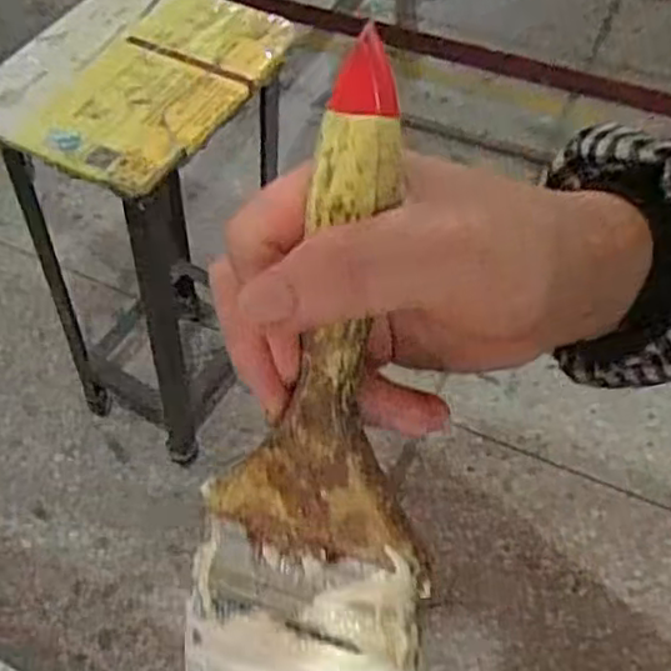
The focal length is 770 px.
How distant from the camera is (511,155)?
61.49 inches

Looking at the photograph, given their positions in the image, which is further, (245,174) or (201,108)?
(245,174)

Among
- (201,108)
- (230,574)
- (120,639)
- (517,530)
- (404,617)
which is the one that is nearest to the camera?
(404,617)

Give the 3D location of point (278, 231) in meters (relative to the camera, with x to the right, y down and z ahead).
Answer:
(-0.016, -0.029, 0.217)

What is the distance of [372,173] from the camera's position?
8.10 inches

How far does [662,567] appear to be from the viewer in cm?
104.3

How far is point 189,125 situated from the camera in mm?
725

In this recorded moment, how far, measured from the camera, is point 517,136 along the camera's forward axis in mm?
1561

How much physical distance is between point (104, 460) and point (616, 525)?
72.2 centimetres

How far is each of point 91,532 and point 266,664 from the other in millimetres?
862

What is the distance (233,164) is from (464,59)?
42.8 cm

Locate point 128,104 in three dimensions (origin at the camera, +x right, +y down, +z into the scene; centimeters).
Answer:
(-19.7, -21.9, 73.5)

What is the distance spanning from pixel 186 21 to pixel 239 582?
28.25 inches

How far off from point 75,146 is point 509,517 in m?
0.740

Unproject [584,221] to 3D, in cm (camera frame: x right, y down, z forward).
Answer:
(7.3, -3.3, 23.8)

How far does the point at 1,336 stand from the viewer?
120.0 cm

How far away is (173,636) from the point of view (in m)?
0.954

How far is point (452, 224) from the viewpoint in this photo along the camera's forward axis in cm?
20.7

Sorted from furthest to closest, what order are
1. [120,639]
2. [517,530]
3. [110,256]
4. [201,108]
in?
[110,256], [517,530], [120,639], [201,108]

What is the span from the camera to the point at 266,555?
0.227 m

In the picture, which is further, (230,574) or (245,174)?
(245,174)

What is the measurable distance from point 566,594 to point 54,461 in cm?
72.8

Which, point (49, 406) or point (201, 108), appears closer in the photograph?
point (201, 108)
